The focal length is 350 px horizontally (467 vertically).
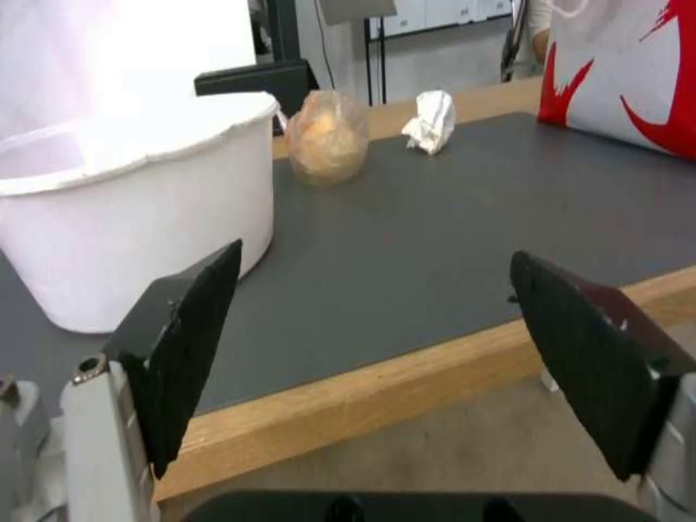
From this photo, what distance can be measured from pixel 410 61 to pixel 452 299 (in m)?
3.400

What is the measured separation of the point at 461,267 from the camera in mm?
255

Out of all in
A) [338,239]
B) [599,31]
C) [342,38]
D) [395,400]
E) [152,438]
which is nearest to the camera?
[152,438]

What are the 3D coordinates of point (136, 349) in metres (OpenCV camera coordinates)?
(-0.045, 0.015, 0.076)

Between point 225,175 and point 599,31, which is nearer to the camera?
point 225,175

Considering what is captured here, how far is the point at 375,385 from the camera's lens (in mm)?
179

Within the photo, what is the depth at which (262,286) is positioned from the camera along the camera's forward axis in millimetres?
263

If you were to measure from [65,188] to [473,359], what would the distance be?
0.219m

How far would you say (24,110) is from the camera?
68.7 cm

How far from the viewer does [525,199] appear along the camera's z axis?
33.7cm

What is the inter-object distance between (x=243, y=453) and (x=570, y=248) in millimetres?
250

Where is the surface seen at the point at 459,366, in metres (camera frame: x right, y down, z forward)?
(0.060, 0.043, 0.187)

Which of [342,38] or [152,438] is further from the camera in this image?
[342,38]

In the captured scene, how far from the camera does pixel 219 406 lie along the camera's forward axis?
178 millimetres

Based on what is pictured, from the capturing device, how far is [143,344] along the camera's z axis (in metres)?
0.077

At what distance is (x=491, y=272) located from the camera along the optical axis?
24.7cm

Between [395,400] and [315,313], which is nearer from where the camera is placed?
[395,400]

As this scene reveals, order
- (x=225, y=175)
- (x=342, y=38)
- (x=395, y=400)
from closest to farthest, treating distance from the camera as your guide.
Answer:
(x=395, y=400)
(x=225, y=175)
(x=342, y=38)

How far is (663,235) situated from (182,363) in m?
0.333

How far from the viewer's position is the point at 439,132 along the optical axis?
0.456 metres

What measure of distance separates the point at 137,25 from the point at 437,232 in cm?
69.3

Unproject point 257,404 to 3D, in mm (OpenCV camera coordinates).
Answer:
(-44, 56, 177)

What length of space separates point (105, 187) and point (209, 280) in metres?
0.119
